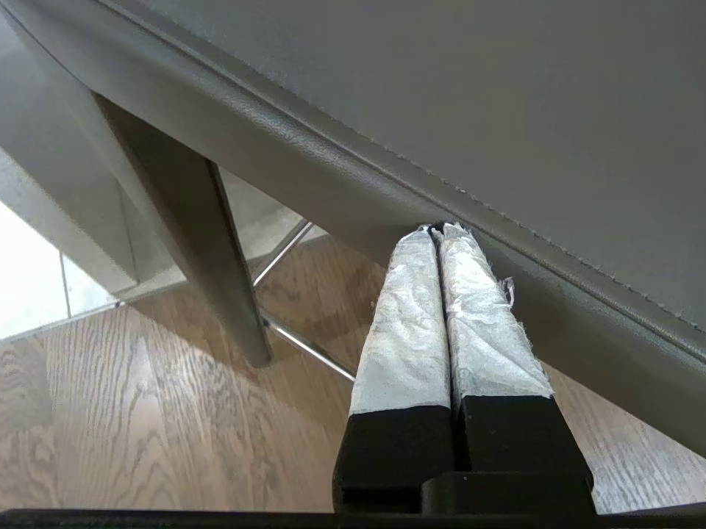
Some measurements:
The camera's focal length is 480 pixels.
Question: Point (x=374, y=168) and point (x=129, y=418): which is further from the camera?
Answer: point (x=129, y=418)

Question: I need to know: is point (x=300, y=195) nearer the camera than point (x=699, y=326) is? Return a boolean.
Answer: false

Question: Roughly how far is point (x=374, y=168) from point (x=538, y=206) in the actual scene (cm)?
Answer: 5.2

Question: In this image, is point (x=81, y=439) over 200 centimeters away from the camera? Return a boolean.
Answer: false

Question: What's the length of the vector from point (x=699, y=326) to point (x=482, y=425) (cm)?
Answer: 9.4

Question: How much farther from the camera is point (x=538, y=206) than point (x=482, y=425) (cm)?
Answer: 6.6

